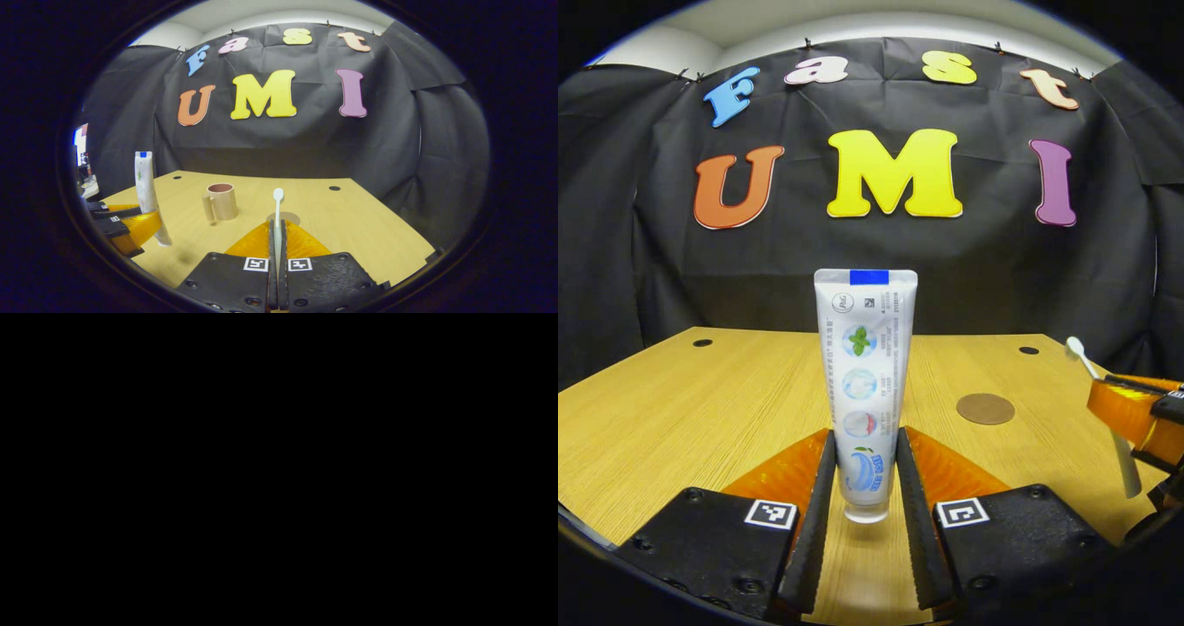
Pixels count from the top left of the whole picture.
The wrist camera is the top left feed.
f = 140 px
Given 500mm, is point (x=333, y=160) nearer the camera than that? no
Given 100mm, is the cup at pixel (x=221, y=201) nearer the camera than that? no
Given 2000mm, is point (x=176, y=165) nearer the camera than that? yes
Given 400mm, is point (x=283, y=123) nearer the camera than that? no
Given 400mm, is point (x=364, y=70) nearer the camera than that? no
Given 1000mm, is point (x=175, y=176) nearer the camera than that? yes
